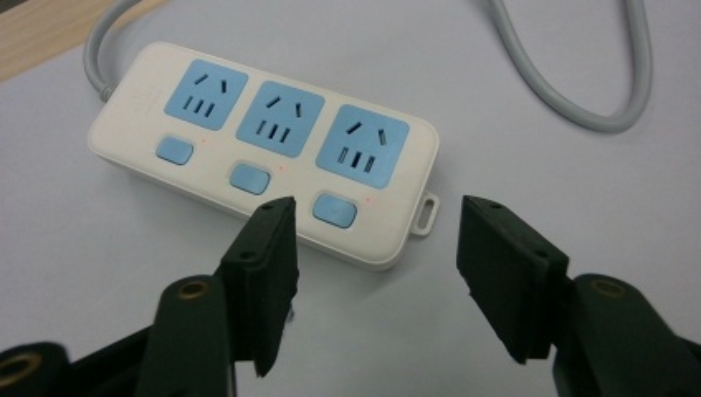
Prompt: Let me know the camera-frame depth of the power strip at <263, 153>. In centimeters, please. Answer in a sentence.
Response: The power strip at <263, 153> lies at roughly 16.6 cm from the camera.

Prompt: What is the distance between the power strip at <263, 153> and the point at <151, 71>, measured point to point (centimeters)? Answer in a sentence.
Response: Going straight from the power strip at <263, 153> to the point at <151, 71> covers 8.2 cm.

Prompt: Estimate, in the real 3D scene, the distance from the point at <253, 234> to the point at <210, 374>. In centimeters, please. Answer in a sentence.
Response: The Euclidean distance from the point at <253, 234> to the point at <210, 374> measures 3.6 cm.

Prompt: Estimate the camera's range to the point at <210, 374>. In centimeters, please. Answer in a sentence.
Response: In this image, the depth of the point at <210, 374> is roughly 5.0 cm.

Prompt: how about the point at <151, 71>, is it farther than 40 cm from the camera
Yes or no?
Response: No

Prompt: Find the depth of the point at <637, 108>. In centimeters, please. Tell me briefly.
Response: The depth of the point at <637, 108> is 18.4 cm.

